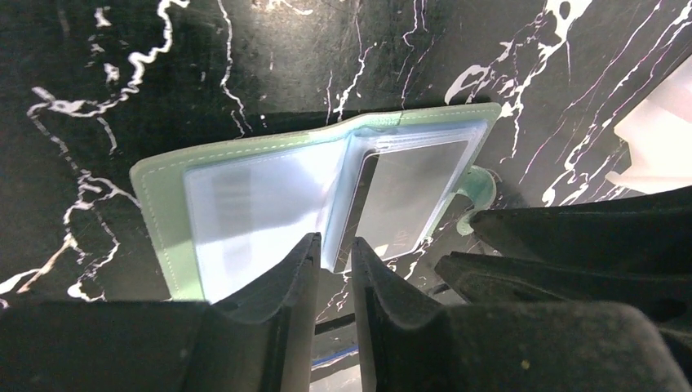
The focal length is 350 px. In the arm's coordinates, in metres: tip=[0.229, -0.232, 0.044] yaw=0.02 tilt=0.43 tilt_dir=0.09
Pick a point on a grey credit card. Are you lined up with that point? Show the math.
Grey credit card: pixel (407, 175)
Spot straight below the gripper: (313, 202)
Offset right in the image ≈ 0.046 m
Offset up in the image ≈ 0.005 m
Image right, in the arm's axes = (cos(yaw), sin(yaw)) = (cos(0.02), sin(0.02)) = (1.000, 0.020)
Image up, in the arm's axes = (-sin(yaw), cos(yaw)) = (-0.020, 1.000)
Move = offset right × image right + offset up × image up = 0.046 × (1.000, 0.020) + 0.005 × (-0.020, 1.000) = (0.046, 0.006) m
Target = tip + move = (0.229, -0.232) + (0.046, 0.006) = (0.275, -0.226) m
Distance to move = √(0.046² + 0.006²) = 0.046 m
Lined up (within 0.02 m)? 0.046 ≥ 0.02, so no
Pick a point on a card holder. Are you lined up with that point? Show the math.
Card holder: pixel (352, 179)
Spot straight below the gripper: (313, 202)
Offset right in the image ≈ 0.017 m
Offset up in the image ≈ 0.013 m
Image right, in the arm's axes = (cos(yaw), sin(yaw)) = (cos(0.02), sin(0.02)) = (1.000, 0.020)
Image up, in the arm's axes = (-sin(yaw), cos(yaw)) = (-0.020, 1.000)
Move = offset right × image right + offset up × image up = 0.017 × (1.000, 0.020) + 0.013 × (-0.020, 1.000) = (0.017, 0.013) m
Target = tip + move = (0.229, -0.232) + (0.017, 0.013) = (0.246, -0.219) m
Distance to move = √(0.017² + 0.013²) = 0.021 m
Lined up (within 0.02 m)? 0.021 ≥ 0.02, so no
